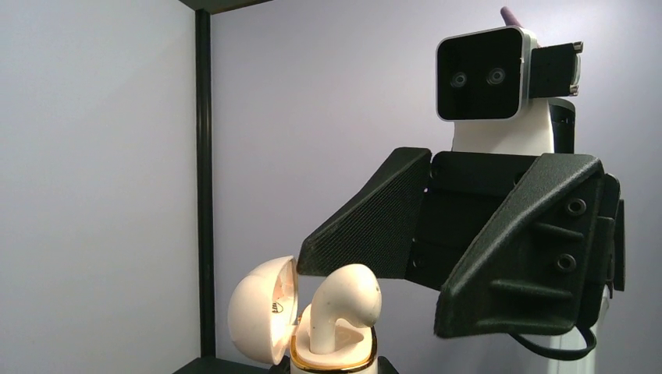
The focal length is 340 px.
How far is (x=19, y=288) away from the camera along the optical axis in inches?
21.02

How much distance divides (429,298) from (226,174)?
1.909 feet

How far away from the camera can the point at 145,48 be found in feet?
2.43

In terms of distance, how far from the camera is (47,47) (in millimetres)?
562

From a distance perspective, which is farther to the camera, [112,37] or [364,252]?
[112,37]

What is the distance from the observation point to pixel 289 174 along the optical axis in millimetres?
825

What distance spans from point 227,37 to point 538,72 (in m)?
0.89

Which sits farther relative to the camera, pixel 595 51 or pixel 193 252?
pixel 193 252

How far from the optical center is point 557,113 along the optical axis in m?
0.20

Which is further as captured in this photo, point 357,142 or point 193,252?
point 193,252

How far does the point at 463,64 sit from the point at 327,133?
627mm

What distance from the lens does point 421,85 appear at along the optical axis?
2.334 feet

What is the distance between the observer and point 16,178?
526mm

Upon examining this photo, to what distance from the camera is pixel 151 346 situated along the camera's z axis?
2.499 ft

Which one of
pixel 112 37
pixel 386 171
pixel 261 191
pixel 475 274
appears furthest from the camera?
pixel 261 191

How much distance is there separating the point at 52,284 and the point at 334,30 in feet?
2.44

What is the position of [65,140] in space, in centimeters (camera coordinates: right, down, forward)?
(-47.2, -8.7, 59.0)

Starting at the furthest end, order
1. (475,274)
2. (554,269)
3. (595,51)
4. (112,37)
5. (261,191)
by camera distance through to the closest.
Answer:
(261,191) → (112,37) → (595,51) → (554,269) → (475,274)

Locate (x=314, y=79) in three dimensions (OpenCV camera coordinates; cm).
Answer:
(-4.6, -25.9, 79.7)

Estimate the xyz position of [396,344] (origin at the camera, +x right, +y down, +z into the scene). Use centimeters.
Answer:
(13.7, 33.5, 73.3)

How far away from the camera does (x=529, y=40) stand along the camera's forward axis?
156 millimetres

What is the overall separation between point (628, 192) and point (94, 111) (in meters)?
0.98

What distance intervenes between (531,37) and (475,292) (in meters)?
0.13
